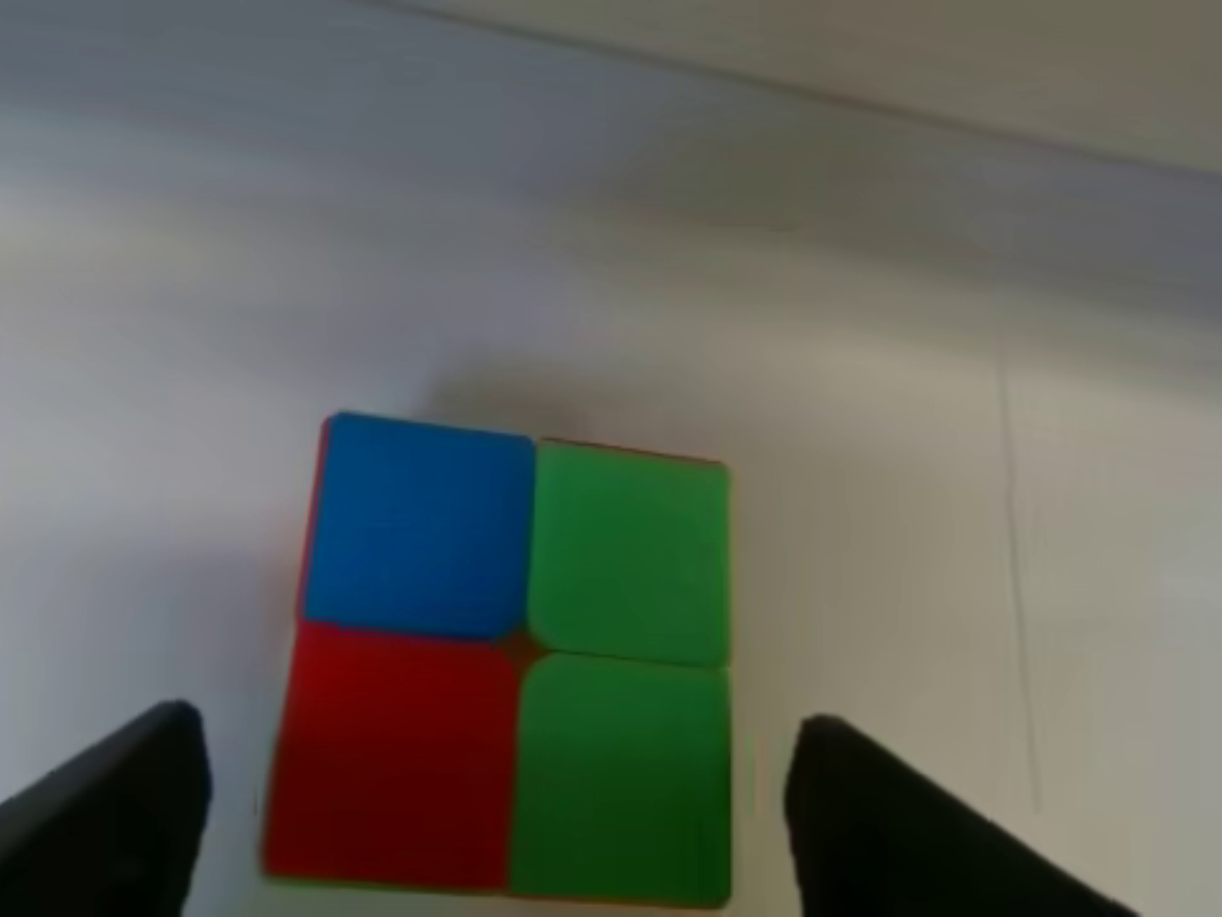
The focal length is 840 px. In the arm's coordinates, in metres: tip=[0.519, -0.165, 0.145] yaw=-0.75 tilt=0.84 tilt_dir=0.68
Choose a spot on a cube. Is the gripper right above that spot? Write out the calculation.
Cube: at (515, 666)
Going straight down, the gripper lands at: (499, 722)
Offset right in the image ~ 0.000 m
Offset up in the image ~ 0.006 m
Image right, in the arm's axes = (cos(yaw), sin(yaw)) = (cos(-0.75), sin(-0.75)) = (0.732, -0.682)
Image up, in the arm's axes = (-sin(yaw), cos(yaw)) = (0.682, 0.732)
Move = offset right * image right + offset up * image up = 0.000 * (0.732, -0.682) + 0.006 * (0.682, 0.732) = (0.004, 0.004) m
New position = tip + move = (0.519, -0.165) + (0.004, 0.004) = (0.523, -0.161) m
Length of the move = sqrt(0.004**2 + 0.004**2) = 0.006 m
Lined up (within 0.02 m)? 0.006 < 0.02, so yes
